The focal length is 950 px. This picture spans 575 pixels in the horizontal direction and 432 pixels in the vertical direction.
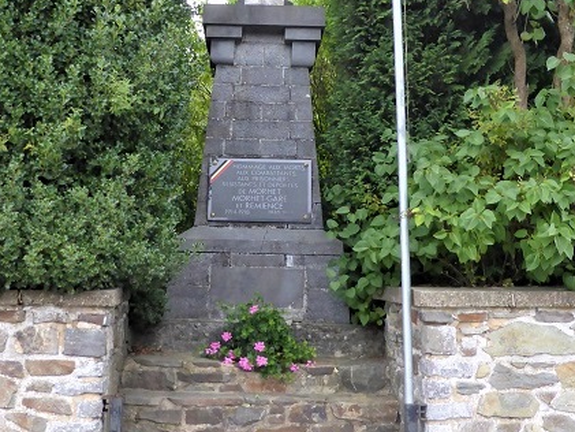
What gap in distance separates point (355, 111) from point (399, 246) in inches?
74.7

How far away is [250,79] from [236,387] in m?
2.31

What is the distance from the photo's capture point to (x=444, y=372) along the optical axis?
180 inches

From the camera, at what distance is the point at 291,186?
21.0 ft

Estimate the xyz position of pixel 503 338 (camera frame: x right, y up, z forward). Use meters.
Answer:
(1.02, -0.58, 4.58)

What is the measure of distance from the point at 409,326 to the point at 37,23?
2211 mm

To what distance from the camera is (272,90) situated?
6.61 m

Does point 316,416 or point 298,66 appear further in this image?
point 298,66

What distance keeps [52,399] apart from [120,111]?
1302mm

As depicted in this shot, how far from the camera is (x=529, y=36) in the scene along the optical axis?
19.1 ft

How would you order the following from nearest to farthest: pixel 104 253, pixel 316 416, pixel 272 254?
pixel 104 253 → pixel 316 416 → pixel 272 254

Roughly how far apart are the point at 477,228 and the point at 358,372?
128 centimetres

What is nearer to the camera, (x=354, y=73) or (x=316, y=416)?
(x=316, y=416)

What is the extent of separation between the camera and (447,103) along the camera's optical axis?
20.6 feet

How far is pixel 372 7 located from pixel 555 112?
193 cm

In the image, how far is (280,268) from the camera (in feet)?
20.0

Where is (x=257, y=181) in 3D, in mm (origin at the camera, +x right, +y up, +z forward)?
(-203, 236, 6412)

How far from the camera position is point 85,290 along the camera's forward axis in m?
4.27

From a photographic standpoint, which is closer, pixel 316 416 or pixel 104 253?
pixel 104 253

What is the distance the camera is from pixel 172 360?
212 inches

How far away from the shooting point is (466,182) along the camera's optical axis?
15.3 ft

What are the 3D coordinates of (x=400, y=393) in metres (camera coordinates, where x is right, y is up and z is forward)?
(0.59, -0.92, 5.06)

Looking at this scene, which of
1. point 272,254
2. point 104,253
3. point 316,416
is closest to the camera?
point 104,253
